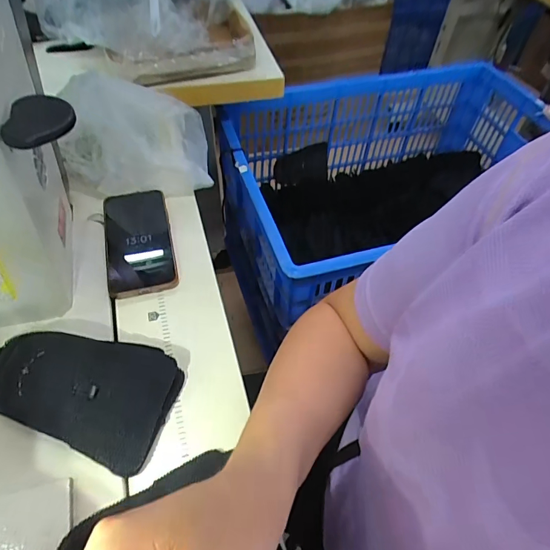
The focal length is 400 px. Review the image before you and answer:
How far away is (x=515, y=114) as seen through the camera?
0.884m

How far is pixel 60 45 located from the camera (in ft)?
2.154

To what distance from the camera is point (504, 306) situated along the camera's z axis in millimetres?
211

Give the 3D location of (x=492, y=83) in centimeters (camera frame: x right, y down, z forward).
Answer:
(50.1, -44.0, 92.6)

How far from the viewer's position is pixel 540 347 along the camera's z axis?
19.3cm

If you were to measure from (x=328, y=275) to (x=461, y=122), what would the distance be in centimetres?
71.6

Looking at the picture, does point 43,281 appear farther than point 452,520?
Yes

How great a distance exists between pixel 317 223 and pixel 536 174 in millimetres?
799

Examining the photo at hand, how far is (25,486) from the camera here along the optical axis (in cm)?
31.7

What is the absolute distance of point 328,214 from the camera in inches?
39.52

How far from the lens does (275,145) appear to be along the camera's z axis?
0.936 m

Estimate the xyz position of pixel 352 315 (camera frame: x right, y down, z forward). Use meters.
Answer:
(0.069, 0.036, 0.357)

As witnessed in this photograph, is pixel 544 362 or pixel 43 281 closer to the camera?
pixel 544 362

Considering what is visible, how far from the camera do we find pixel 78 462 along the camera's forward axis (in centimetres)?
33.0

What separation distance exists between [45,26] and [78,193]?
13.87 inches

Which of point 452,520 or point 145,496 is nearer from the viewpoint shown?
point 452,520

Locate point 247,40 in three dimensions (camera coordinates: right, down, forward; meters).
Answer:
(-0.043, -0.367, 0.629)

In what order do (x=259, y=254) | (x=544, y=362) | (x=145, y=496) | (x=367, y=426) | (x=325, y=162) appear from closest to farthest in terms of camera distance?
(x=544, y=362)
(x=367, y=426)
(x=145, y=496)
(x=259, y=254)
(x=325, y=162)

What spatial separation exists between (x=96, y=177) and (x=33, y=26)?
0.363 meters

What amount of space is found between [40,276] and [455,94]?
0.969 metres

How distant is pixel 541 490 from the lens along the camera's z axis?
180 mm

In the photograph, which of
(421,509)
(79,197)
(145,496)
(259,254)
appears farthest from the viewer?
(259,254)

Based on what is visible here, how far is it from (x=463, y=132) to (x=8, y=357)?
1075 millimetres
